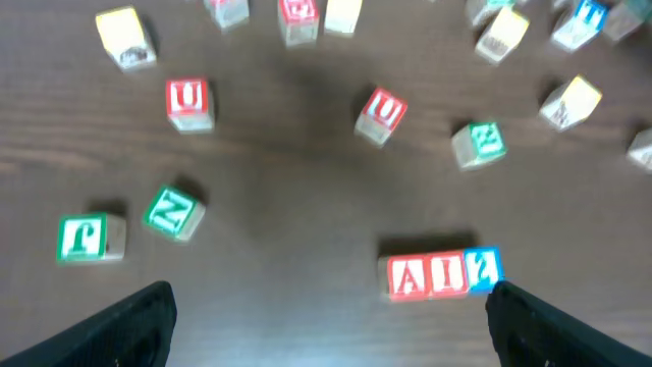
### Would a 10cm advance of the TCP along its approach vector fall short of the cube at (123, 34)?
Yes.

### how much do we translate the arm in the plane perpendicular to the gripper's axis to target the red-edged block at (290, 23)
3.2cm left, 7.1cm up.

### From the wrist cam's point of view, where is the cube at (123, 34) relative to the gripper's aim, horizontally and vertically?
16.1cm left, 6.5cm up.

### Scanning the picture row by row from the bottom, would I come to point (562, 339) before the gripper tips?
Yes.

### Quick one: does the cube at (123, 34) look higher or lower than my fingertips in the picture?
Higher.

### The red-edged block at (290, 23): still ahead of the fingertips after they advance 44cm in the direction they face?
No.

